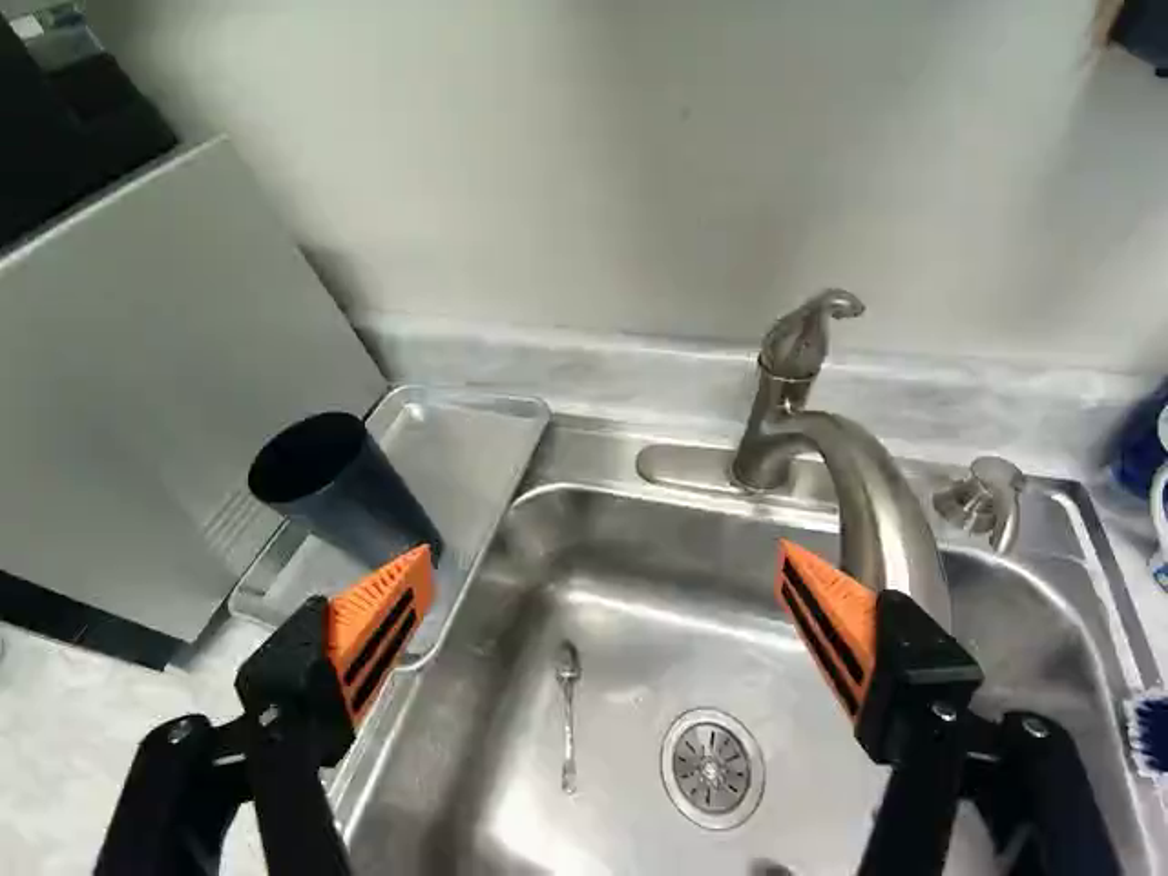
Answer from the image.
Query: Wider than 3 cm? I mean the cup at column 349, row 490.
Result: Yep.
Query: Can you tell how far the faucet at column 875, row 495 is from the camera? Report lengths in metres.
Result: ~0.22 m.
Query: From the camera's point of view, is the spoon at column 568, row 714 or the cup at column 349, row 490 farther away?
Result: The spoon.
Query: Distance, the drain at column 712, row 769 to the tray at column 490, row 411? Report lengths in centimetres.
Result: ~50 cm.
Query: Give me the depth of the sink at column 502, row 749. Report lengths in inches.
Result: ~20 in.
